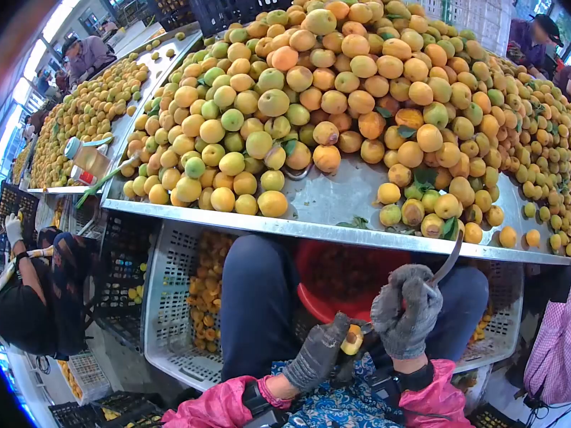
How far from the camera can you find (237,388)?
24.3 cm

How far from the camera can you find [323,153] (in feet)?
1.297

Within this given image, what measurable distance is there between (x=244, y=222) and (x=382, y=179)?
0.284 m

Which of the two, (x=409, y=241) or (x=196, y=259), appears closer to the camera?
(x=409, y=241)

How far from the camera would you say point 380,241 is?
325 mm

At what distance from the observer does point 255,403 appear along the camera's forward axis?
23.2 cm

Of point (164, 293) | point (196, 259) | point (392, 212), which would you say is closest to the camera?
point (392, 212)

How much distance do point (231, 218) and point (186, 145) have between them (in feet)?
0.671

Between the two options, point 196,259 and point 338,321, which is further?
point 196,259

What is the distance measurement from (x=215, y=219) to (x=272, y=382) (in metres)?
0.288

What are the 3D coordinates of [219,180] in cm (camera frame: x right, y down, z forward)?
(-12.8, -6.5, 41.3)

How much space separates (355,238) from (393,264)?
46.6 centimetres

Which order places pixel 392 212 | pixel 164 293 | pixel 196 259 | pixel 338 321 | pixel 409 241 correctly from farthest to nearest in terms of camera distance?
pixel 196 259 → pixel 164 293 → pixel 392 212 → pixel 409 241 → pixel 338 321

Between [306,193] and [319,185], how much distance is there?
0.031 metres

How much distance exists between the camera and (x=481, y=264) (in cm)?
59.7

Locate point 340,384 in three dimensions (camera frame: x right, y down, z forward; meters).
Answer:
(0.086, 0.292, 0.284)

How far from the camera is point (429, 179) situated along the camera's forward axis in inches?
14.38

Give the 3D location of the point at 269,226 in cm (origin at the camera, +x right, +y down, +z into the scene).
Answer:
(-2.7, 2.0, 36.0)

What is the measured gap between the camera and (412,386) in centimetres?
19.6

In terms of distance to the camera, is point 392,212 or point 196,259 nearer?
point 392,212

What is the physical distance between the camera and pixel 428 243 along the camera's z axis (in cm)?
31.3

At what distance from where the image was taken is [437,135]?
11.40 inches

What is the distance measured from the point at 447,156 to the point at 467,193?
0.274 ft
